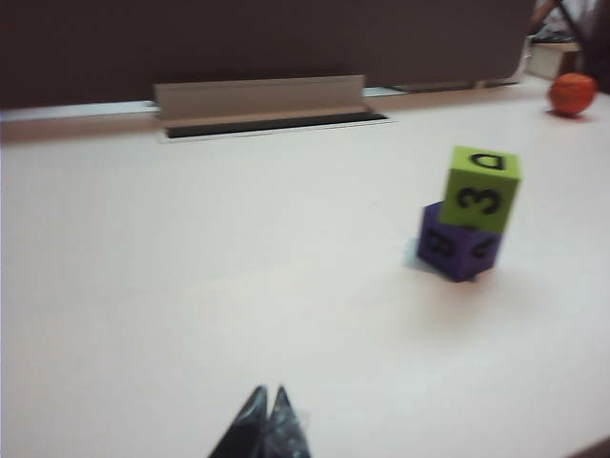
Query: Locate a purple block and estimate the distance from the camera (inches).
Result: (x=457, y=245), 14 inches
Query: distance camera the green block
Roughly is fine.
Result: Around 13 inches.
